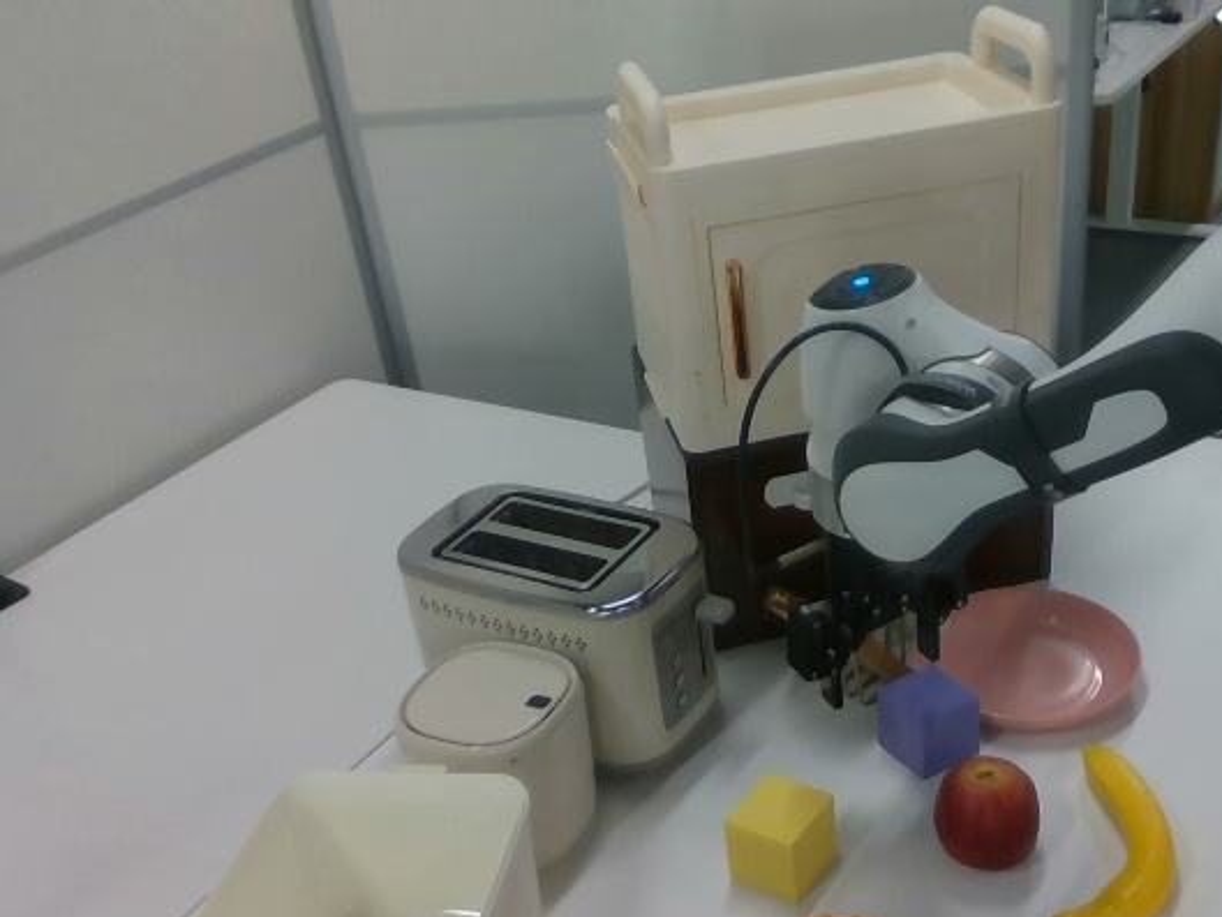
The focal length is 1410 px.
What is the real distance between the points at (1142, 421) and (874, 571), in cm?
31.0
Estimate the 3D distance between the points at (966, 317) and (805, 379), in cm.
11.1
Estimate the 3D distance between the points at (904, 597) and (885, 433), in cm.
25.8
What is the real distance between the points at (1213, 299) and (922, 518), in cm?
19.9
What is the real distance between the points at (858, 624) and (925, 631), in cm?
8.9
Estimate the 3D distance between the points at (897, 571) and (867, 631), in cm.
6.7
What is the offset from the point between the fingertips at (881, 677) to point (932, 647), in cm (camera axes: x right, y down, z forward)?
4.0, -2.4, -0.2
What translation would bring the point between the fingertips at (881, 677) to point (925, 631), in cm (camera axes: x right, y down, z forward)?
3.4, -3.6, -0.3
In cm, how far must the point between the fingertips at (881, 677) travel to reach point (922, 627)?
5.1
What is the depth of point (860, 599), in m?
1.027
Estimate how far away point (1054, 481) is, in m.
0.752
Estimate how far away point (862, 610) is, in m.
1.034
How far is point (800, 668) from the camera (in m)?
1.046
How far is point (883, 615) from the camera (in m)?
1.049
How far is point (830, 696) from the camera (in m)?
1.072
